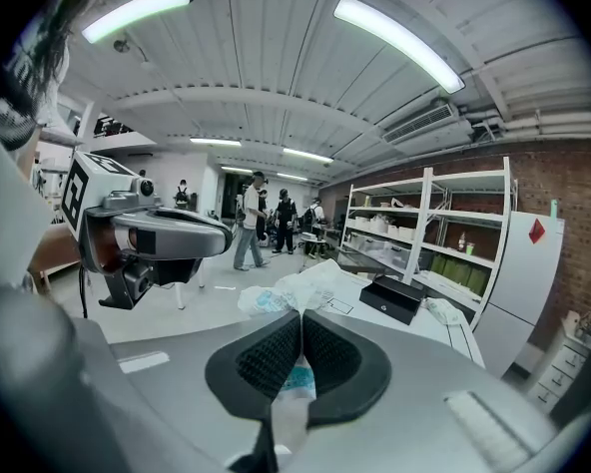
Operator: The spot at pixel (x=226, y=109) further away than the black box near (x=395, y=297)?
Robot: yes
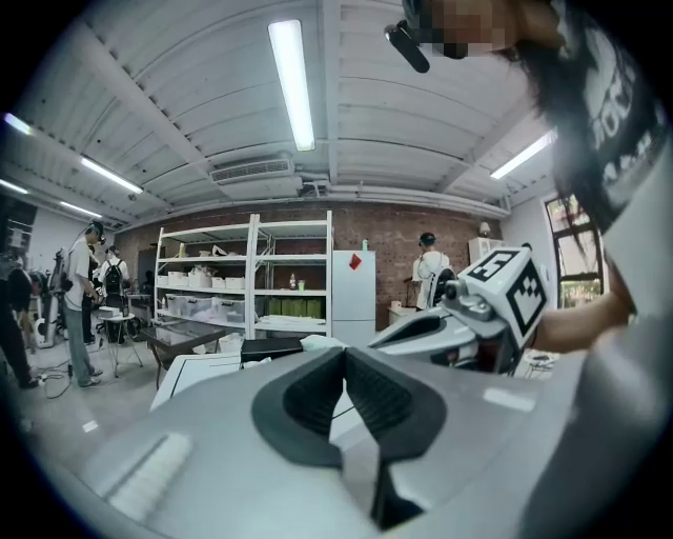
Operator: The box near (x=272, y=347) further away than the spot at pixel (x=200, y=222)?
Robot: no
